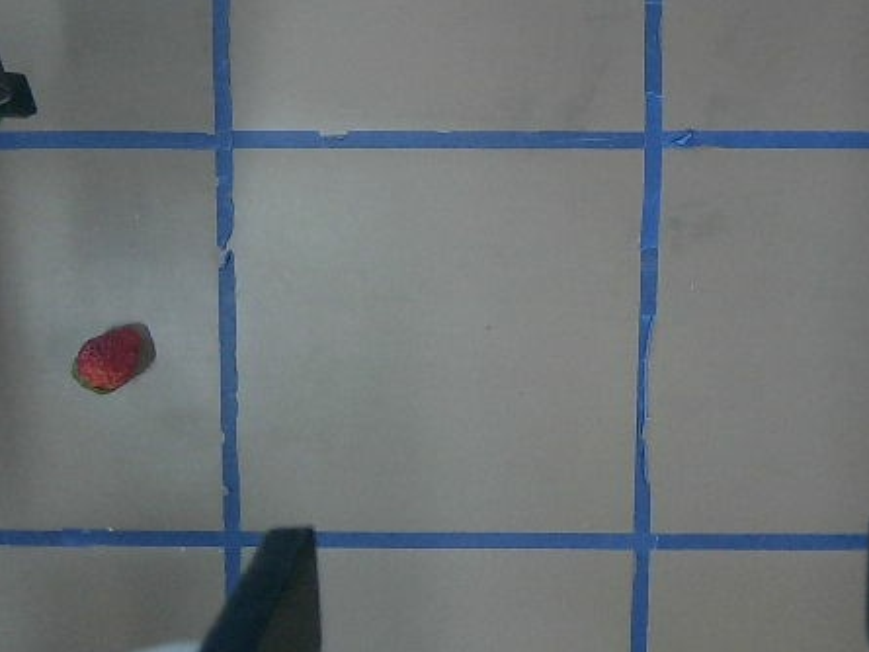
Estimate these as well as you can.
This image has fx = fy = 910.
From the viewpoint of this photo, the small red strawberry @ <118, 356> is 50.6 cm away.
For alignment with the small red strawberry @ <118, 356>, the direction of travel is left.
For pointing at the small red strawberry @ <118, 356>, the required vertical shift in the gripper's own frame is down.
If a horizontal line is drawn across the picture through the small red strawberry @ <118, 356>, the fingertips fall below it.
